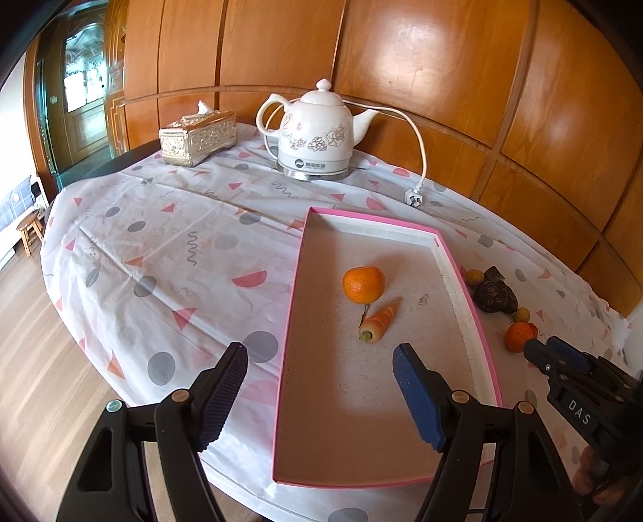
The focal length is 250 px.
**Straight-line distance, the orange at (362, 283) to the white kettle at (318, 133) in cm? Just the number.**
30.2

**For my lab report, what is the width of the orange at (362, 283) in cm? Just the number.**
4.0

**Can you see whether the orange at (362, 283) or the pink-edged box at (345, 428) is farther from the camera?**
orange

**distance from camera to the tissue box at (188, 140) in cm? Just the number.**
40.8

